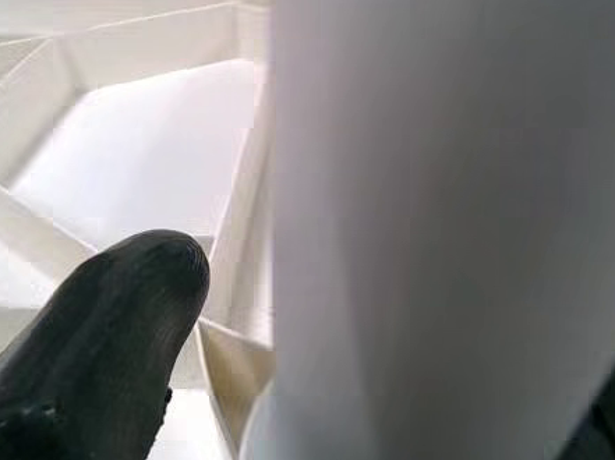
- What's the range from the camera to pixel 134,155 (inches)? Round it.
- 9 inches
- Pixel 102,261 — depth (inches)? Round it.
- 3 inches
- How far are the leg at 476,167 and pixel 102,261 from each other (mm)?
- 55 millimeters
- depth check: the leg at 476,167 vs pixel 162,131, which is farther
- Pixel 162,131
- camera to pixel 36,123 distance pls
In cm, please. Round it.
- 24 centimeters
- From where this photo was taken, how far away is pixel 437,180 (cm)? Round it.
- 5 centimeters
